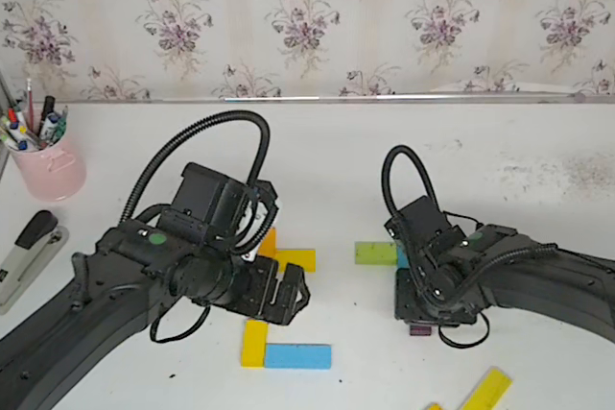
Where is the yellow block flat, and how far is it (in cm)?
(253, 333), 95.8 cm
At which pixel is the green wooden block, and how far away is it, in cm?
(366, 253), 102.2 cm
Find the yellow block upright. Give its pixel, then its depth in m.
(307, 258), 1.039 m
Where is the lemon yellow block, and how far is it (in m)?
(481, 406), 0.883 m
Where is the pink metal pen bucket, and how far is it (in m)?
(58, 172), 1.048 m
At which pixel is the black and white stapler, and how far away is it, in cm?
(35, 247), 99.3 cm
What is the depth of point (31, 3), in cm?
112.8
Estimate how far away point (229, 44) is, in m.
1.190
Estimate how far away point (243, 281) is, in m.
0.740
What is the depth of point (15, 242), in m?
0.993
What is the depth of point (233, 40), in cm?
118.9
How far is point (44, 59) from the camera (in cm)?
121.1
